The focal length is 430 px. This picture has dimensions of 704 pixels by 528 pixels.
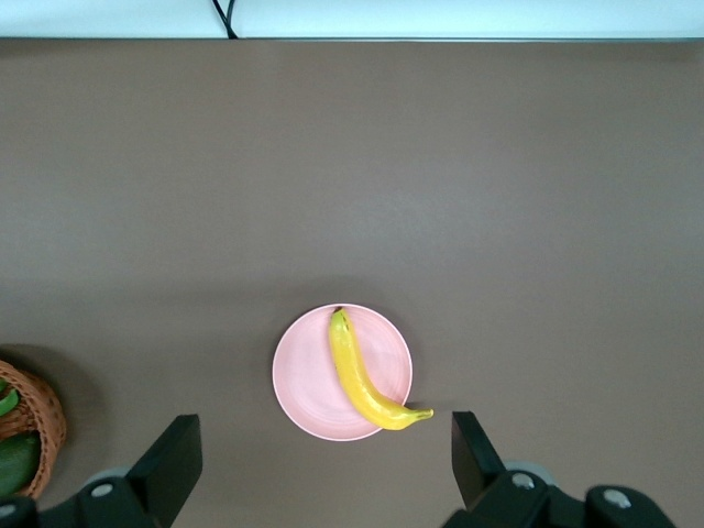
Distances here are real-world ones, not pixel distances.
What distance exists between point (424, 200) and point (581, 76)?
29.4 cm

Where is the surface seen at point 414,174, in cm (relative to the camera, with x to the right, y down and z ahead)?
(8.6, -13.2, 61.5)

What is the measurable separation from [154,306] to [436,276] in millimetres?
411

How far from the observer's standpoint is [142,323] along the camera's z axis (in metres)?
0.615

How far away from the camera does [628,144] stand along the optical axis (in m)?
0.620

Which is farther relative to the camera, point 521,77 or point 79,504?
point 521,77

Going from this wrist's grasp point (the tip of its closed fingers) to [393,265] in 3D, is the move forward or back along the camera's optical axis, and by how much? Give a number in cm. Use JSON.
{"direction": "forward", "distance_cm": 45.5}

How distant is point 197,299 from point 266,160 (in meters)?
0.225

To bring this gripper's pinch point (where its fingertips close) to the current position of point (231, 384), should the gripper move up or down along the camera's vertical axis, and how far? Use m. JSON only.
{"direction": "down", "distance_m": 0.114}

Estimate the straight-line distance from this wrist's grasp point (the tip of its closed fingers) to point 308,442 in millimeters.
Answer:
508

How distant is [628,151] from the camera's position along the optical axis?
0.620 meters

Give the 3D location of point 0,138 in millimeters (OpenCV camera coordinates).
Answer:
(-504, -182, 601)

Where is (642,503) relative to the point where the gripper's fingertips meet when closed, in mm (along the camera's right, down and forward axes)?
(75, -7, -70)

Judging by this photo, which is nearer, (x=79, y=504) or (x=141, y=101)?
(x=79, y=504)

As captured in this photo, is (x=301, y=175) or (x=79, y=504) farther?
(x=301, y=175)

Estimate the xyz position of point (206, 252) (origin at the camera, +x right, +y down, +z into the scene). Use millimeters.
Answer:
(-214, -19, 613)

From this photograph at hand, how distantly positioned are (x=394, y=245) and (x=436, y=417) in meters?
0.261

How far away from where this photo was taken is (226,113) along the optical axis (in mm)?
607

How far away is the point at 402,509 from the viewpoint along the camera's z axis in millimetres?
632

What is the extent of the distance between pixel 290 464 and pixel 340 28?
63.4cm

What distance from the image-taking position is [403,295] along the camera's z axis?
0.621m

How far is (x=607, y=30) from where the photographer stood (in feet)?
1.980

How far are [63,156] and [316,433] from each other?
1.761ft

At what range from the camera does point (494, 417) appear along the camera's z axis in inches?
24.77

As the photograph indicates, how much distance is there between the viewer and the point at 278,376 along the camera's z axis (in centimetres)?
60.3
